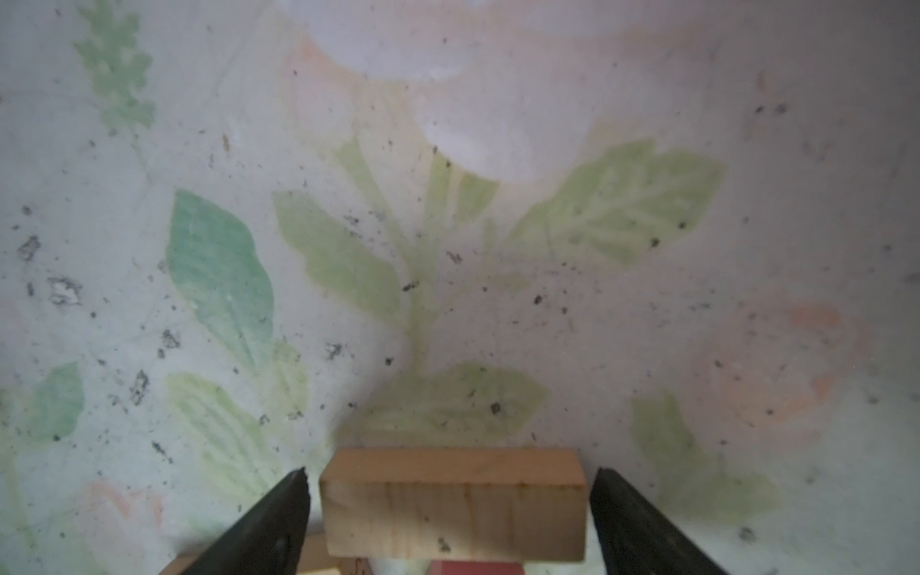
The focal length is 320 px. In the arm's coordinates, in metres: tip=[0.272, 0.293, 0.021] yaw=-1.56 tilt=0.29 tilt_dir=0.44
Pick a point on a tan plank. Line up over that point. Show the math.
Tan plank: pixel (410, 504)
Where the gripper would land: (447, 488)
Gap right in the picture ≈ -0.009 m
Gap up in the picture ≈ 0.000 m
Picture right, in the arm's axes = (cos(yaw), sin(yaw)) = (cos(-1.56), sin(-1.56)) = (0.011, -1.000)
Picture up, in the arm's axes = (-sin(yaw), cos(yaw)) = (1.000, 0.011)
Move = gap right · picture right + gap up · picture up = -0.009 · (0.011, -1.000) + 0.000 · (1.000, 0.011) = (0.000, 0.009) m
Goal = tip + move = (0.272, 0.293) + (0.000, 0.009) = (0.272, 0.302) m
Length of the move = √(0.000² + 0.009²) = 0.009 m
Lined up already (within 0.02 m)? 0.009 < 0.02, so yes
